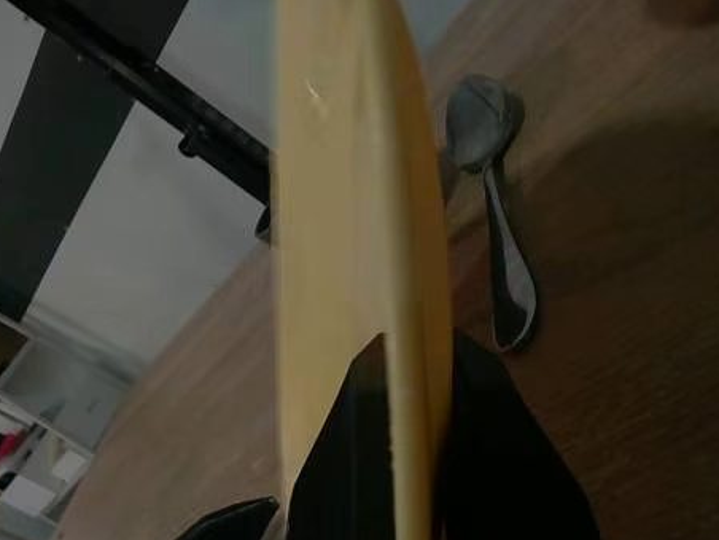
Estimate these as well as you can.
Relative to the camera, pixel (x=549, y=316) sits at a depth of 201 millimetres.
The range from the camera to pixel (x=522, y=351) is 202 millimetres.
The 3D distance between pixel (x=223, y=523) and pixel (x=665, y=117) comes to 218 millimetres.
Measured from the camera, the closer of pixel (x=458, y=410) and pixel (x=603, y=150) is pixel (x=458, y=410).
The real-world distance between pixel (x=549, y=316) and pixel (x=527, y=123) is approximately 121 millimetres.
